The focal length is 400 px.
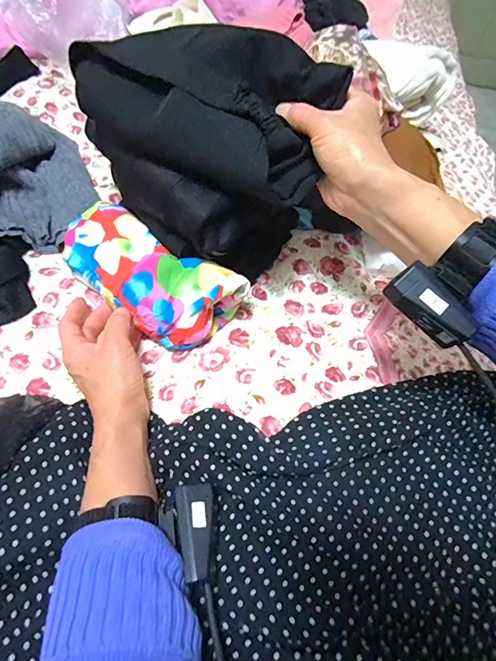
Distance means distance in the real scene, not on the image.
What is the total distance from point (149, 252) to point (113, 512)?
0.244 meters

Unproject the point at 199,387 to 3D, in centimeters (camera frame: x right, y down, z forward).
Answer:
(-4.9, 5.6, 40.2)

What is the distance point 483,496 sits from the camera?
1.195 feet

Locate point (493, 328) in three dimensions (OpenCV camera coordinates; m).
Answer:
(0.183, -0.002, 0.302)

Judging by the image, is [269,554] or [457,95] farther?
[457,95]

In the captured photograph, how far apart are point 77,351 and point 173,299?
101 millimetres

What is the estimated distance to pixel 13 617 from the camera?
29.5 cm

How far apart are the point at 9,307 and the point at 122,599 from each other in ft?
1.040

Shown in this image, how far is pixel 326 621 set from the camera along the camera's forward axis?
29.4 centimetres

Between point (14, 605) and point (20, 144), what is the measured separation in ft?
1.635

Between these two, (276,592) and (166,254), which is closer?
(276,592)

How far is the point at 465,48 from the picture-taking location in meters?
1.850

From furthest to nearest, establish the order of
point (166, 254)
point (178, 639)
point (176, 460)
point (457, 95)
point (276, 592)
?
point (457, 95)
point (166, 254)
point (176, 460)
point (276, 592)
point (178, 639)

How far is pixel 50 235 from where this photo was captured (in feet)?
1.587

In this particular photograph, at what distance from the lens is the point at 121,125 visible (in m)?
0.387

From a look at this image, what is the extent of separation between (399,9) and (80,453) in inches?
46.84

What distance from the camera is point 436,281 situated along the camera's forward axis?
304 millimetres

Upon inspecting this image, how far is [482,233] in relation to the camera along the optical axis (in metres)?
0.296

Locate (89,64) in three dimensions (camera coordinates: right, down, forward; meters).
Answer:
(-0.145, -0.245, 0.372)

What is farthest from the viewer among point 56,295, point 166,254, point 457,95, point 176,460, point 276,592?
point 457,95

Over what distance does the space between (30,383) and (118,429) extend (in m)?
0.125

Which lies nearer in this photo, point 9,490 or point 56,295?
point 9,490

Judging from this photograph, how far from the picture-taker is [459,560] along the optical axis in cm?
33.0
